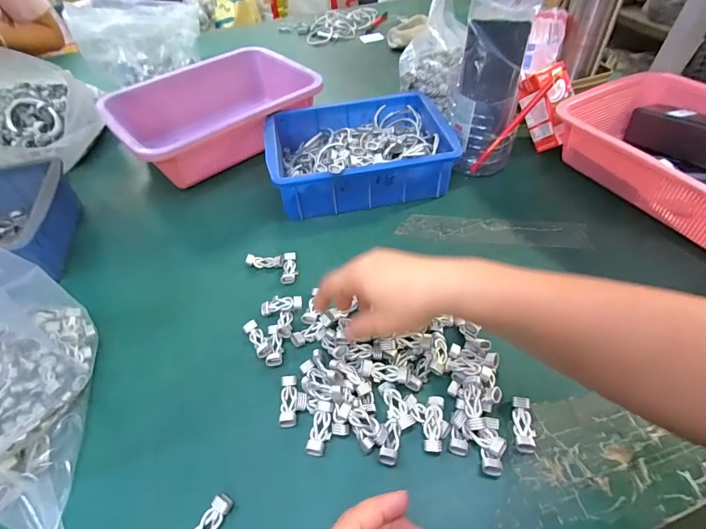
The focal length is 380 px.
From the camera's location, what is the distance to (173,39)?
759 millimetres

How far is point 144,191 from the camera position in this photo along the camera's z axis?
574 millimetres

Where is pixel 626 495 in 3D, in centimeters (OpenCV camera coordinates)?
(20.8, 17.5, 28.7)

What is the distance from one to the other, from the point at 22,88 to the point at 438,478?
831 millimetres

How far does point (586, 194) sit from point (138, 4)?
0.835 metres

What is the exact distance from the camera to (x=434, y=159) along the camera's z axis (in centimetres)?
47.3

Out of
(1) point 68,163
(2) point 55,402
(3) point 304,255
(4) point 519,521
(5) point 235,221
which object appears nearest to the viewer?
(4) point 519,521

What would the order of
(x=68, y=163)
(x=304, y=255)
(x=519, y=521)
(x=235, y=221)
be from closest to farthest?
(x=519, y=521)
(x=304, y=255)
(x=235, y=221)
(x=68, y=163)

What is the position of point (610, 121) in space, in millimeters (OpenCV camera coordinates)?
(376, -209, 553)

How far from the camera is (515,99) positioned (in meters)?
0.502

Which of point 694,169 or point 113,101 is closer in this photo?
point 694,169

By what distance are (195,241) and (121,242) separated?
0.319 feet

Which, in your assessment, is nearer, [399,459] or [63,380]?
[399,459]

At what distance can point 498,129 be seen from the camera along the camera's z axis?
0.522 metres

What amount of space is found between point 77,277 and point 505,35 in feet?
1.971

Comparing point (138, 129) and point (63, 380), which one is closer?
point (63, 380)

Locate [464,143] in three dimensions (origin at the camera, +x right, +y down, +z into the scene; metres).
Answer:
(0.153, -0.166, 0.521)

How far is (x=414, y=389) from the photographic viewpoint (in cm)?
34.0

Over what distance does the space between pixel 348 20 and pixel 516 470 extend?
3.306ft

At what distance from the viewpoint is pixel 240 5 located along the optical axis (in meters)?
2.290

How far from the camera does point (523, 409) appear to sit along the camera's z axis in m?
0.328

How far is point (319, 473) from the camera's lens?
30.7cm

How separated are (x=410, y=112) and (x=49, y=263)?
51.5cm
